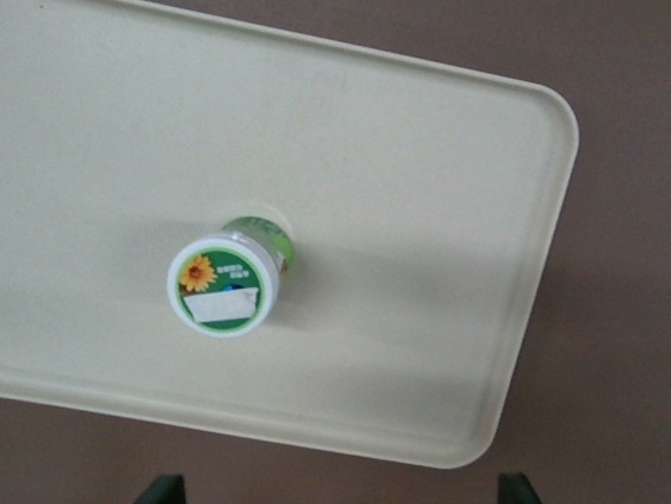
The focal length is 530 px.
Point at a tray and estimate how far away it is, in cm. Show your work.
Position in the image: (399, 155)
Edges: (178, 425), (264, 27)
Size in pixels = √((264 − 178)² + (425 − 27)²) = 407 px
Real size ≈ 27.3 cm
Depth = focal length × real size ÷ size in pixels = 530 × 27.3 ÷ 407 = 35.6 cm
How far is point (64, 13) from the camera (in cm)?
30.7
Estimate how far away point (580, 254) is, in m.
0.356
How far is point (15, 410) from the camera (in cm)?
38.2
